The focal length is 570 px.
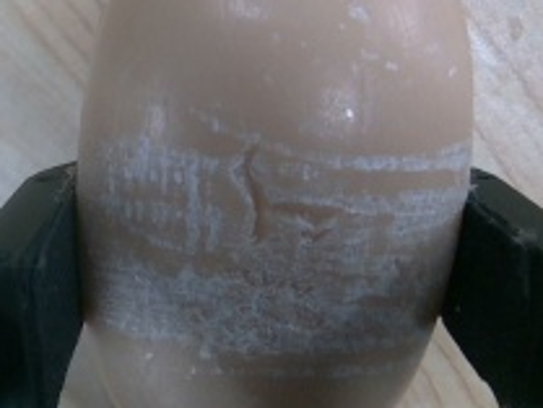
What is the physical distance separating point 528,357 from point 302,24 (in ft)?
0.165

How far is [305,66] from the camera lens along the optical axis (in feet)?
0.204

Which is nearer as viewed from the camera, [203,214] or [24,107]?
[203,214]

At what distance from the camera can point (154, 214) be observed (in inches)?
2.64

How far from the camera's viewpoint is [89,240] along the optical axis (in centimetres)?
7.5

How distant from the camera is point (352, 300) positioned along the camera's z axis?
72mm

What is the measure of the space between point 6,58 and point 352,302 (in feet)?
0.259

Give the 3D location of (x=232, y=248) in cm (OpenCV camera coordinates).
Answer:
(-0.5, 0.5, 6.7)

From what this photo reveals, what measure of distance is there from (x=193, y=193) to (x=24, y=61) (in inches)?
2.36

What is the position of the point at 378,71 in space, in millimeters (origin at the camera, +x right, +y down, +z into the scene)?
(12, -15, 64)

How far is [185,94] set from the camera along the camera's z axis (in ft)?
0.210

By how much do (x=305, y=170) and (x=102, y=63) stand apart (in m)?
0.030

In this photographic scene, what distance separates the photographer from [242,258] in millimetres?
67

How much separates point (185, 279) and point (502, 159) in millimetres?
78

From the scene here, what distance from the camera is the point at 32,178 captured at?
8.6 cm

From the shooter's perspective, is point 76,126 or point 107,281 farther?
point 76,126

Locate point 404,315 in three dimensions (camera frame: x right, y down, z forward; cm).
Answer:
(1.7, 1.5, 7.8)

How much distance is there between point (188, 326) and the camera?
0.235 feet

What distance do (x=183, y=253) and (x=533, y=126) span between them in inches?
3.24

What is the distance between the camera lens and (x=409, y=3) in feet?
0.216
